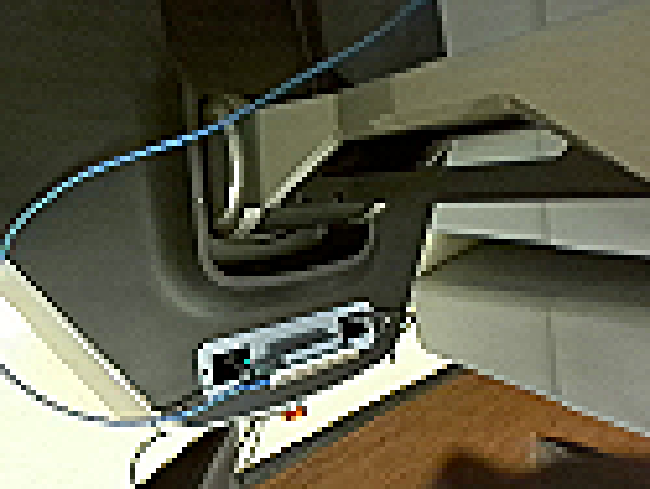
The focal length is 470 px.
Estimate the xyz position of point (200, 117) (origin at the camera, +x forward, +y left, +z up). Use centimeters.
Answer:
(39.1, 10.5, 10.7)

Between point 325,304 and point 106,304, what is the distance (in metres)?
0.234

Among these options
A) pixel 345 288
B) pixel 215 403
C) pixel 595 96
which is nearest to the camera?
pixel 595 96

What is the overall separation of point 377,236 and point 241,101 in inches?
10.51

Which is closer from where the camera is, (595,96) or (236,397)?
(595,96)

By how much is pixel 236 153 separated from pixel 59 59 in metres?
0.166

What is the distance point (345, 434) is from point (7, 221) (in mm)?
892

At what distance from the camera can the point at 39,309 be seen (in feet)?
1.262

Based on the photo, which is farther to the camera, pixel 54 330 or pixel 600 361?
pixel 600 361

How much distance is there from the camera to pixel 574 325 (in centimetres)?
85.4

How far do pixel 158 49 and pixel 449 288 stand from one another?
799 millimetres

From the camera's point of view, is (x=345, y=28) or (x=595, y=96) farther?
(x=345, y=28)

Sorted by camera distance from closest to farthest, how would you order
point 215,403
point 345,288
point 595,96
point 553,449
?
point 553,449
point 595,96
point 215,403
point 345,288

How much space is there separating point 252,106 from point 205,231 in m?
0.115

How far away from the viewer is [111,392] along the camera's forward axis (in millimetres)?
439

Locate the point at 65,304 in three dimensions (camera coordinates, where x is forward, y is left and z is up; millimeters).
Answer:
(363, 205, -47)

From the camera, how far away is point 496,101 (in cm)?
22.4

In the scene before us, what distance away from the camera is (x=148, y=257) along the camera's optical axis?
40.0cm

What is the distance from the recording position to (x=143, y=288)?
15.67 inches

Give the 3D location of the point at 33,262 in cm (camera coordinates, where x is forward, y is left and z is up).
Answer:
(35.2, 22.3, -1.4)

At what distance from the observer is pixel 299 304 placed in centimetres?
50.7

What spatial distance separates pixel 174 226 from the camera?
0.405 m

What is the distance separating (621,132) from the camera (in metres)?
0.182
